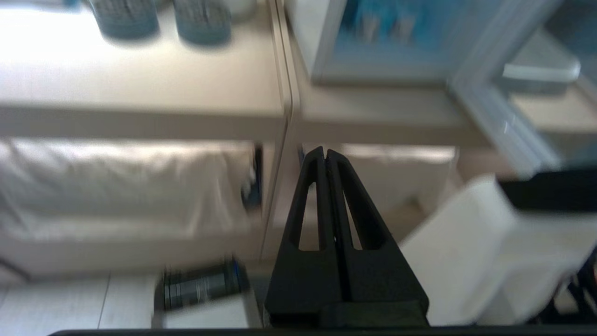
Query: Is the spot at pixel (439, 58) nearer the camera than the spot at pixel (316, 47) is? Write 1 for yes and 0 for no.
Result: 0
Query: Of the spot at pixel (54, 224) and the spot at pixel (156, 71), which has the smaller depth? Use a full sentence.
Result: Of the spot at pixel (54, 224) and the spot at pixel (156, 71), the one in front from the camera's view is the spot at pixel (156, 71).
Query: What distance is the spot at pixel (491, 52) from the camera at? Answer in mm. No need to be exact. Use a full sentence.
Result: The estimated depth of the spot at pixel (491, 52) from the camera is 608 millimeters.
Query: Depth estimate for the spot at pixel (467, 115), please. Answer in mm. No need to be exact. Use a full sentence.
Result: Seen from the camera, the spot at pixel (467, 115) lies at a depth of 696 millimeters.
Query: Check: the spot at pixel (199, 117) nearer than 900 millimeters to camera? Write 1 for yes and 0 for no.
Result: 1
